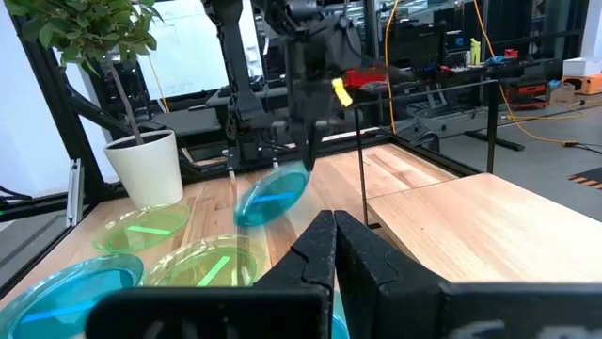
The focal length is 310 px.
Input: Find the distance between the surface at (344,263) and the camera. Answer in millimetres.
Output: 88 mm
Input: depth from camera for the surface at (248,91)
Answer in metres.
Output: 0.68 m
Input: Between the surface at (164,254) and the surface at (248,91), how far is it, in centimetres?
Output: 39 cm
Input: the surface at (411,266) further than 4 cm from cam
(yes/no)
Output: yes
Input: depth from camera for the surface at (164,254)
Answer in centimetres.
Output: 46 cm
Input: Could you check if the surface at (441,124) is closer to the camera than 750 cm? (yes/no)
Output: yes
